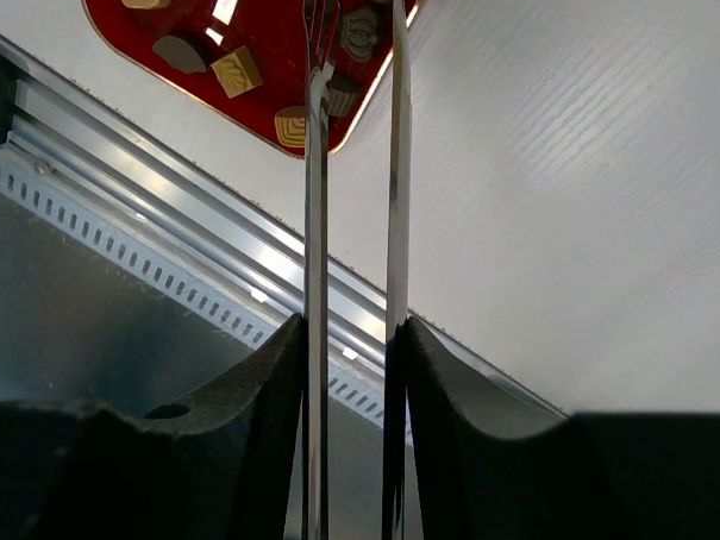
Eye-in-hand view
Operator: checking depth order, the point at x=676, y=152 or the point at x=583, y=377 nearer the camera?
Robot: the point at x=676, y=152
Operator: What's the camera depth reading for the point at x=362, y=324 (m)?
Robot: 0.369 metres or so.
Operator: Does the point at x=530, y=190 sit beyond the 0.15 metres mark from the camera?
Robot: yes
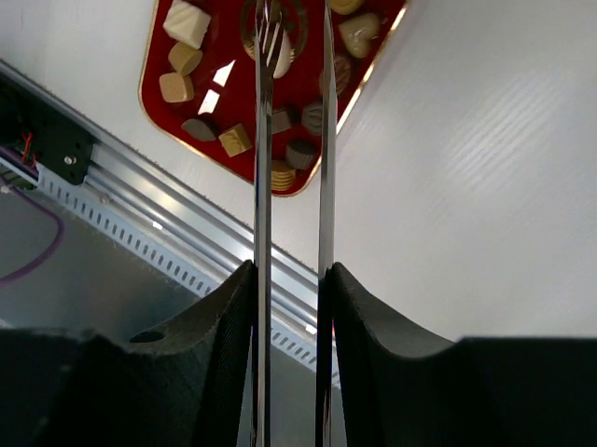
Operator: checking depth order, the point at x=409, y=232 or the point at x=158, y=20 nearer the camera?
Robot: the point at x=158, y=20
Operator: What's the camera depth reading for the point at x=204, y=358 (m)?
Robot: 0.061 metres or so.
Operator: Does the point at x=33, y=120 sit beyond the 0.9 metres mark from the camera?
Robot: no
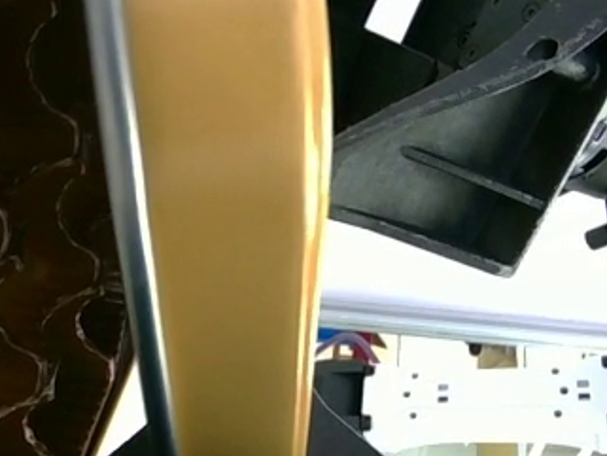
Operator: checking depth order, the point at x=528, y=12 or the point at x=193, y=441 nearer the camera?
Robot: the point at x=193, y=441
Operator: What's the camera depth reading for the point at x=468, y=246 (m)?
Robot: 0.227 metres or so.
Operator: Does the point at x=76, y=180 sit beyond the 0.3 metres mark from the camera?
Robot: no
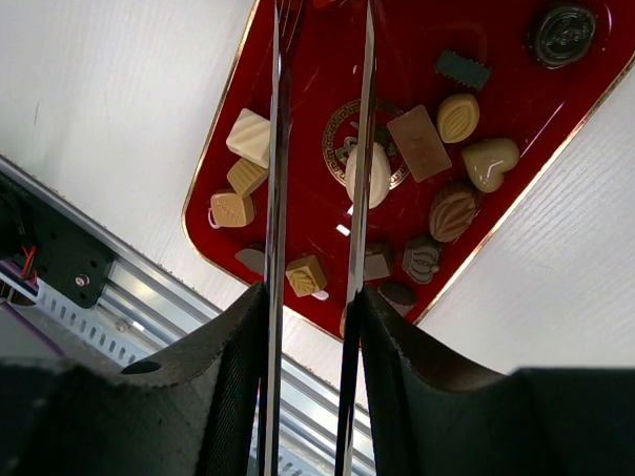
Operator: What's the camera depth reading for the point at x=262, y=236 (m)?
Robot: 0.281 metres or so.
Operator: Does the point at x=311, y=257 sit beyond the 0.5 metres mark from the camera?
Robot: no
